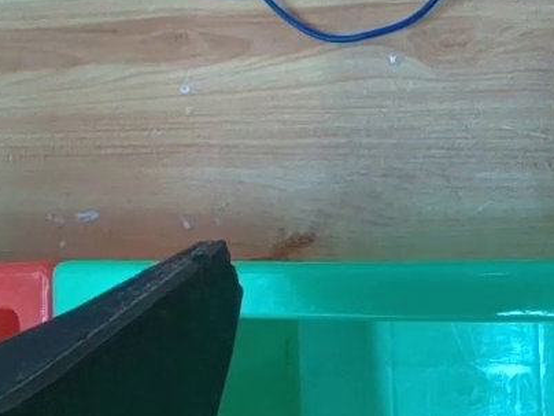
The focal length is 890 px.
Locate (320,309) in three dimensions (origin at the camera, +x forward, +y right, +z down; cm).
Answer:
(16.4, 0.8, 1.8)

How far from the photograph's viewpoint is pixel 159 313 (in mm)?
124

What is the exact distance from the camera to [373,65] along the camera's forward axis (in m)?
0.24

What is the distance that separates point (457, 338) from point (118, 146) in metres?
0.12

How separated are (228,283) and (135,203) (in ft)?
0.47

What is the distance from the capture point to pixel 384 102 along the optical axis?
0.796 ft

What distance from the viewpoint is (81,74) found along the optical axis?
0.984ft

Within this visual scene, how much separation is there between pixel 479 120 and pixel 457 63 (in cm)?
1.6

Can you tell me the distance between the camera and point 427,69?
0.772 feet

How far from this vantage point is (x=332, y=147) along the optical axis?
252 millimetres

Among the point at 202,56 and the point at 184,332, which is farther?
the point at 202,56

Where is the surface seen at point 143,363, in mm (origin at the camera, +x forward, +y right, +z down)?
(119, -16, 19)

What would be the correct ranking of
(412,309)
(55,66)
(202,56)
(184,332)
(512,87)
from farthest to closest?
1. (55,66)
2. (202,56)
3. (512,87)
4. (412,309)
5. (184,332)

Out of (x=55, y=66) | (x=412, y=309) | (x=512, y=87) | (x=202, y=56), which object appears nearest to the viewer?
(x=412, y=309)

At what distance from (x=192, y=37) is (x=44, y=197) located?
7.5 cm

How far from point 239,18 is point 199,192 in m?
0.05

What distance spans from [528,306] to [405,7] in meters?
0.12

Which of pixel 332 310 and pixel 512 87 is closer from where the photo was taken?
pixel 332 310

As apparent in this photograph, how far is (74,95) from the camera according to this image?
302 mm

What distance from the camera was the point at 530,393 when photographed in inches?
8.70

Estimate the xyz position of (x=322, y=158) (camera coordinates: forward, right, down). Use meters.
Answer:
(0.254, 0.014, -0.014)

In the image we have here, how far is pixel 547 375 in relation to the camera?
0.22 meters
